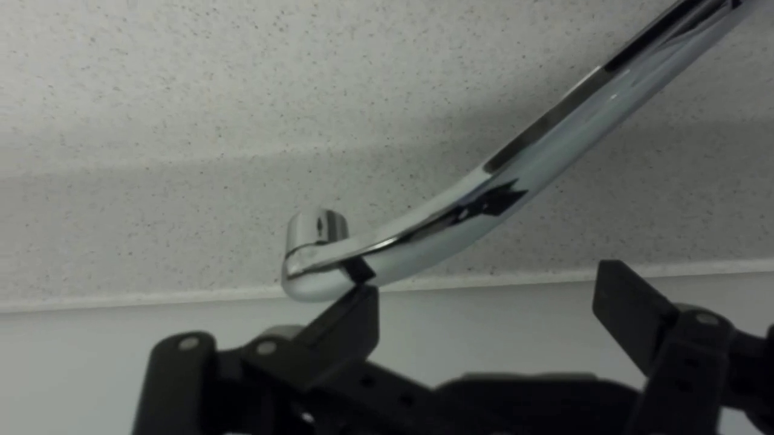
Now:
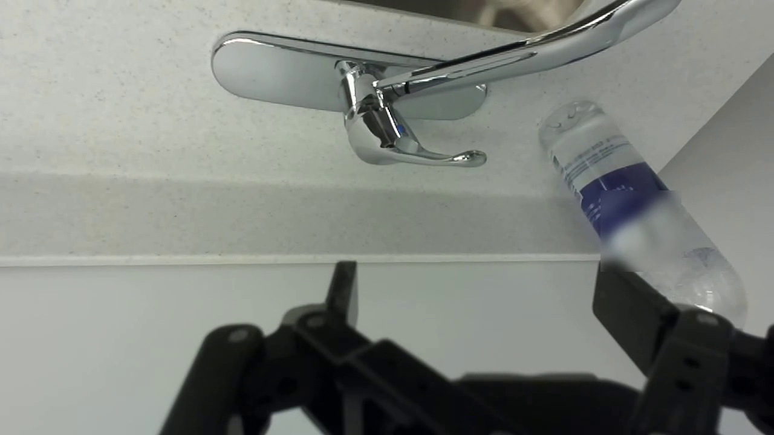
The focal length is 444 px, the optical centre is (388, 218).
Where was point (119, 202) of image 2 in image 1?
[328, 190]
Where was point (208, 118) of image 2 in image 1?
[453, 31]
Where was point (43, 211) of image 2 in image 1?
[236, 214]
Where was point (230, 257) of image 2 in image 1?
[506, 276]
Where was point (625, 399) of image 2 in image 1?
on the gripper
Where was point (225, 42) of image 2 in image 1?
out of view
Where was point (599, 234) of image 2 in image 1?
out of view
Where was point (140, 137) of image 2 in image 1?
[346, 85]
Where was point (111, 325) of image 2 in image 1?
hidden
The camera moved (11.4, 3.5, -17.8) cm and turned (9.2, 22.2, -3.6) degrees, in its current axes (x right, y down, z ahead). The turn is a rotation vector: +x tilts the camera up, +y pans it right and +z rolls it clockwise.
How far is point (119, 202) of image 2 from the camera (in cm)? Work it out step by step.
Match in image 1: (328, 190)
Lens distortion: small
Without the rotation = (328, 190) rotated by (-9.2, -22.2, 3.6) degrees = (132, 253)
Shift in y = 253 - 202 = 51 px
Pixels from centre = 253 - 218 = 35 px
Depth = (focal length · move down - pixels from centre · move ahead) / shift = (444 · 3.5 - 35 · (-17.8)) / 51 = (1554 - (-623)) / 51 = 2177 / 51 = 42.7 cm
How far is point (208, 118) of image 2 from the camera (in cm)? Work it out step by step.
Match in image 1: (453, 31)
Lens distortion: small
Without the rotation = (453, 31) rotated by (-9.2, -22.2, 3.6) degrees = (288, 108)
Shift in x = 288 - 208 = 80 px
Pixels from centre = 288 - 388 = -100 px
Depth = (focal length · move right - pixels from centre · move ahead) / shift = (444 · 11.4 - (-100) · (-17.8)) / 80 = (5061.6 - 1780) / 80 = 3281.6 / 80 = 41.0 cm
